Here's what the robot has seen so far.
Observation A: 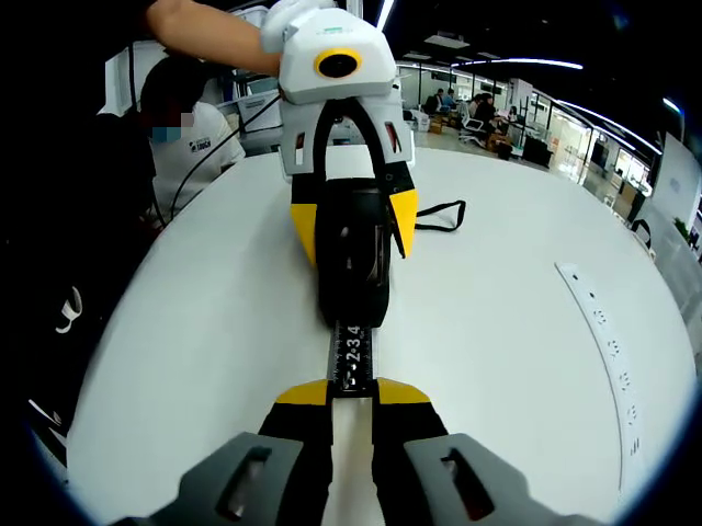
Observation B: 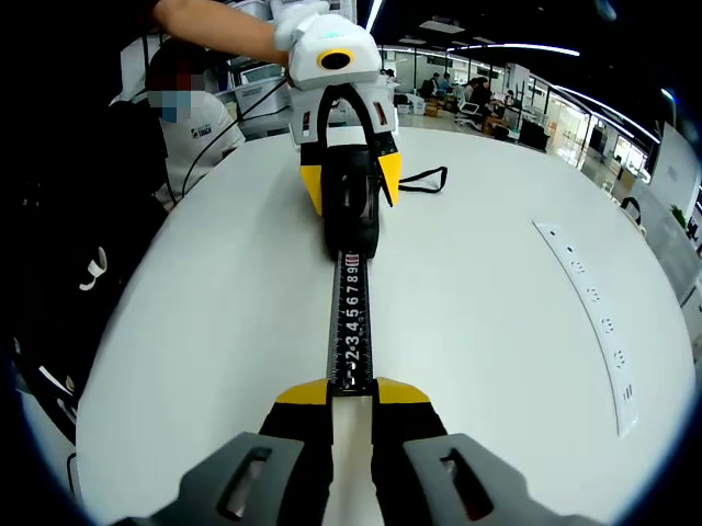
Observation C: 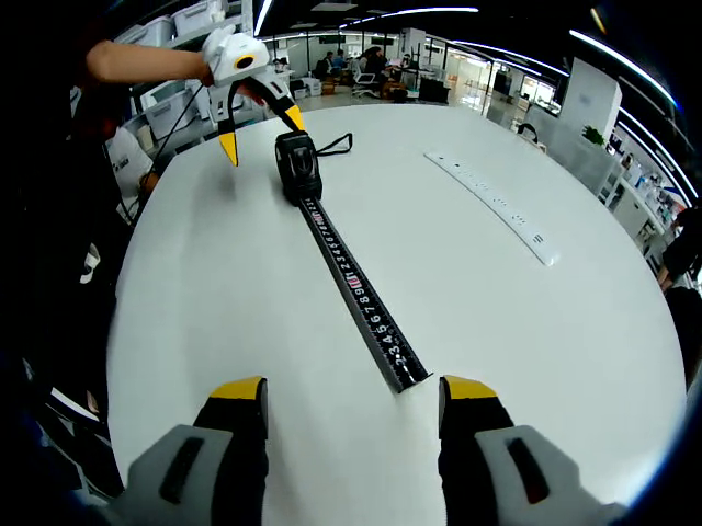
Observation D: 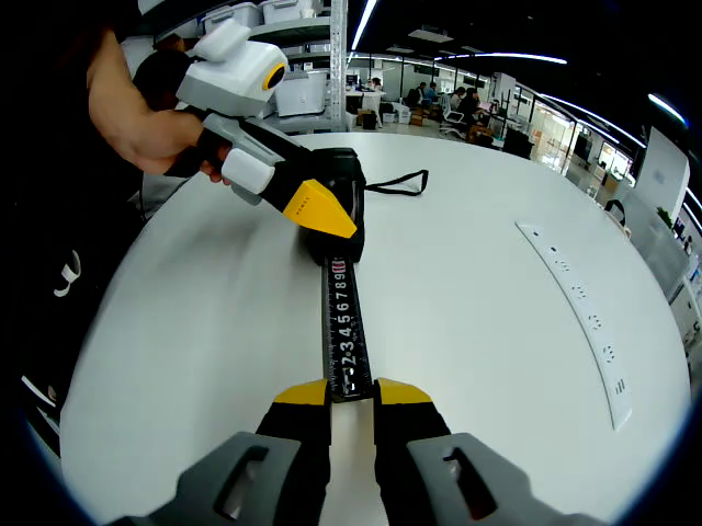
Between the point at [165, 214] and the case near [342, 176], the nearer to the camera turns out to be the case near [342, 176].
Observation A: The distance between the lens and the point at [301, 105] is 13.5 cm.
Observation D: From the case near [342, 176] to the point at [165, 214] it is 32.6 cm.
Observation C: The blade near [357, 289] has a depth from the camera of 19.8 cm.
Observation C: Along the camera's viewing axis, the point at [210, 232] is 26.0 cm out.
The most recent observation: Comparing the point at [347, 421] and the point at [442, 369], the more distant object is the point at [442, 369].
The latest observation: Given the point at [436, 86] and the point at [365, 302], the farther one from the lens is the point at [436, 86].
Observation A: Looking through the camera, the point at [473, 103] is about 333.3 cm away.
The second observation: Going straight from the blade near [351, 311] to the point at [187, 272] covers 18.8 cm.
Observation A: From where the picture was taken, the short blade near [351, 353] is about 13.1 cm away.
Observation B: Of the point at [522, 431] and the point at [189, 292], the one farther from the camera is the point at [189, 292].
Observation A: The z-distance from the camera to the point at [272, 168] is 43.3 cm.
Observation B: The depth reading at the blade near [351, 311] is 14.9 cm.
